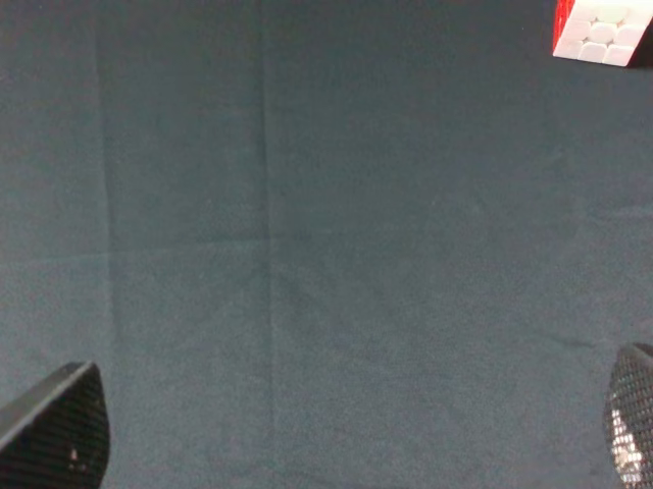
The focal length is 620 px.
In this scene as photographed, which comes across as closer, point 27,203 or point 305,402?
point 305,402

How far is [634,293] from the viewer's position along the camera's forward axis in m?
0.384

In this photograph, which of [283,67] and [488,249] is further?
[283,67]

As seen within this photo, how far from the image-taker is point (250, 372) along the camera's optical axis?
1.207ft

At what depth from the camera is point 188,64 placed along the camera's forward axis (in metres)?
0.495

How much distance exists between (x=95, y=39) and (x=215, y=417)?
33.2cm

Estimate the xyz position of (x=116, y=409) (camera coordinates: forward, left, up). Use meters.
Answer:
(0.360, 0.120, -0.096)

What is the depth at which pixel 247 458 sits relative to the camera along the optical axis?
34.3 centimetres

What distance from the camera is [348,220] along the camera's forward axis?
419 mm

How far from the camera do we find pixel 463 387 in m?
0.359

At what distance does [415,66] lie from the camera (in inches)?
19.09

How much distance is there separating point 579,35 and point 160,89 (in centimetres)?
31.3

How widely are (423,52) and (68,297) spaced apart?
1.042 feet

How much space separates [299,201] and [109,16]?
245 mm

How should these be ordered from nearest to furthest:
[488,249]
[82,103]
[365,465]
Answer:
[365,465] < [488,249] < [82,103]

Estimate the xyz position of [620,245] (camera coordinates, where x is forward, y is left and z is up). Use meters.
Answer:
(0.402, -0.189, -0.002)

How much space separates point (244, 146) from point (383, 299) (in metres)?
0.157

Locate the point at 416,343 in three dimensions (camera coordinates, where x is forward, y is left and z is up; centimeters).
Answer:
(37.3, -5.5, -6.1)

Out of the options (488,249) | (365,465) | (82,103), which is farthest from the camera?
(82,103)

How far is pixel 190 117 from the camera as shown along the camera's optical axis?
0.469 meters

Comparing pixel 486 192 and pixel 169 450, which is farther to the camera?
pixel 486 192

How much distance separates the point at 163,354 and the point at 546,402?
0.224m

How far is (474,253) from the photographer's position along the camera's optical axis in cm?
40.3
